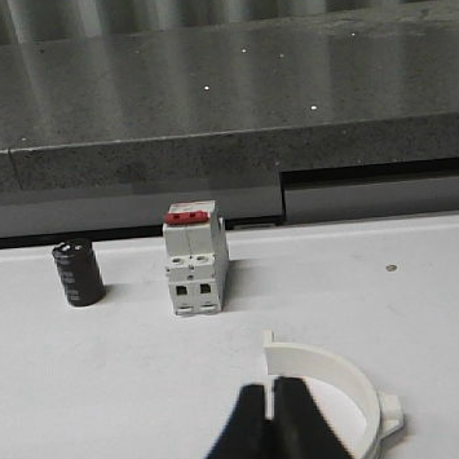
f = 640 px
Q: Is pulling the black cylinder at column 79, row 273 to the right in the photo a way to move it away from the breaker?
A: no
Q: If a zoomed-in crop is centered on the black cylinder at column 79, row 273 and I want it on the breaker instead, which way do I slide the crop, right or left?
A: right
